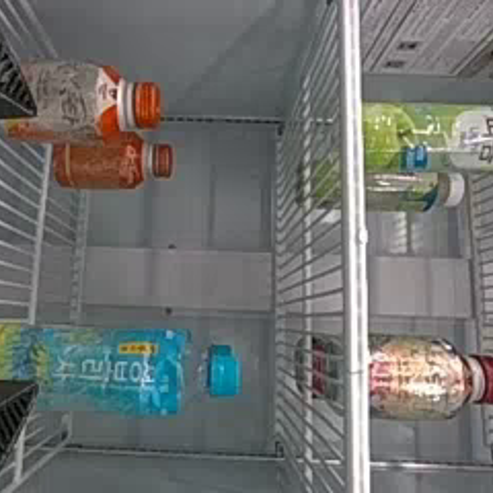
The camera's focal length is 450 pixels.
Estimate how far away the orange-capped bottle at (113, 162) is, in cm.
49.5
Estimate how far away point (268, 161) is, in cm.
67.2
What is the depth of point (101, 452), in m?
0.572
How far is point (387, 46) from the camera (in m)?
0.467
